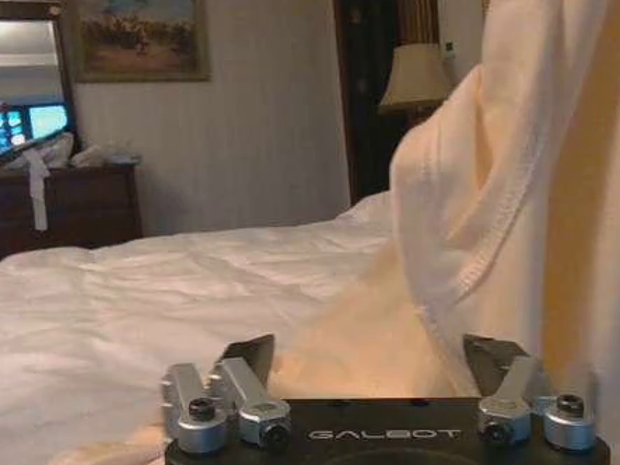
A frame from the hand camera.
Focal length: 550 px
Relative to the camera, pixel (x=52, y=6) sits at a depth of 326.3cm.
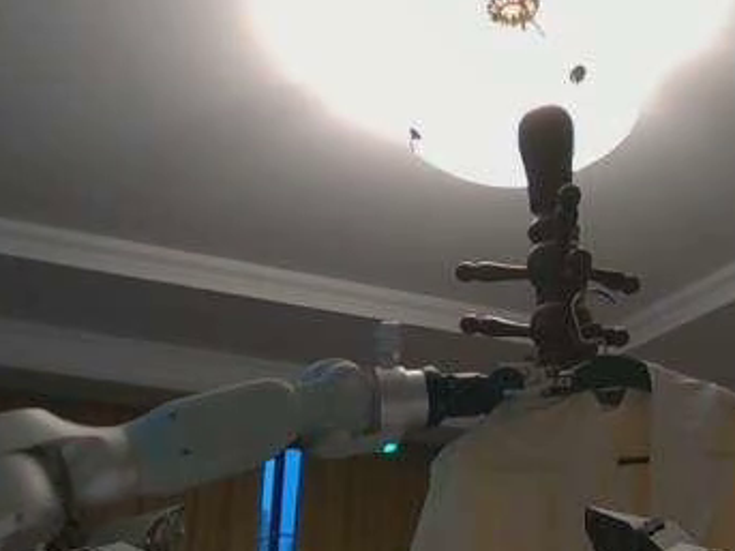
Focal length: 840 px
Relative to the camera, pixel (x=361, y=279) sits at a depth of 399.9cm.
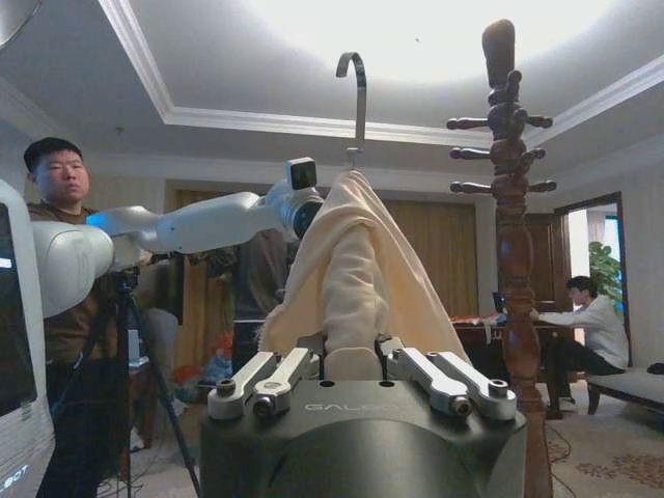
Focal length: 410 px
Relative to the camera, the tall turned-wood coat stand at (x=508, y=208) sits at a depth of 100.4cm.
